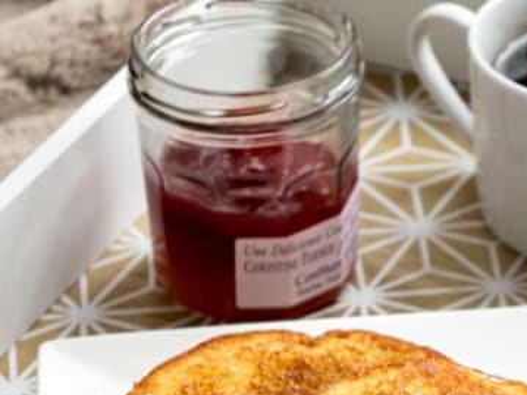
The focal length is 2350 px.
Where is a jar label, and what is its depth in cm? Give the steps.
Position in the image: (297, 262)
Edge pixels: (235, 294), (357, 231)
Size in pixels = sqrt((357 - 235)^2 + (294 - 231)^2) = 137 px
True size: about 4.1 cm
Distance from the camera = focal length * true size / size in pixels = 2350 * 4.1 / 137 = 70.3 cm
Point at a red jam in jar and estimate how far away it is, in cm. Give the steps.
Position in the image: (253, 226)
Edge pixels: (151, 222), (357, 232)
Size in pixels = sqrt((357 - 151)^2 + (232 - 222)^2) = 206 px
True size: about 6.1 cm
Distance from the camera = focal length * true size / size in pixels = 2350 * 6.1 / 206 = 69.6 cm
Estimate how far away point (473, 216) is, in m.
0.78
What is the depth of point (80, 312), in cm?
73.3
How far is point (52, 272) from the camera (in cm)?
72.9
